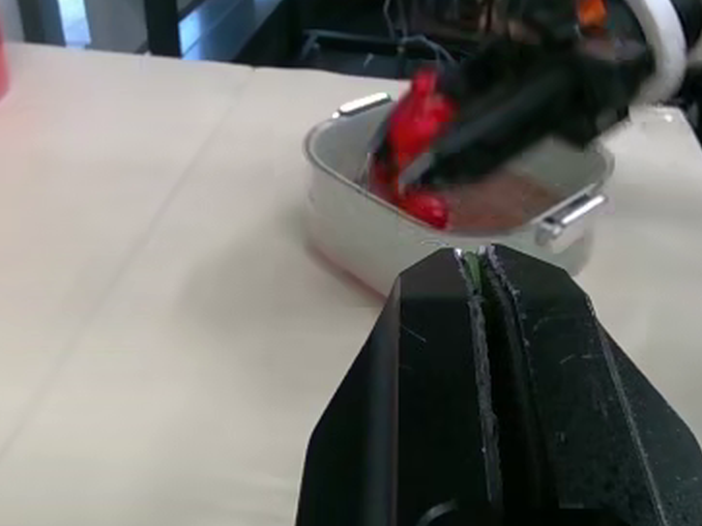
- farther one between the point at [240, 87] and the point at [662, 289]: The point at [240, 87]
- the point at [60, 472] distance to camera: 34 centimeters
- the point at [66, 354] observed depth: 40 centimeters
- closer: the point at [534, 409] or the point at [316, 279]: The point at [534, 409]
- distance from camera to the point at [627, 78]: 27 centimeters
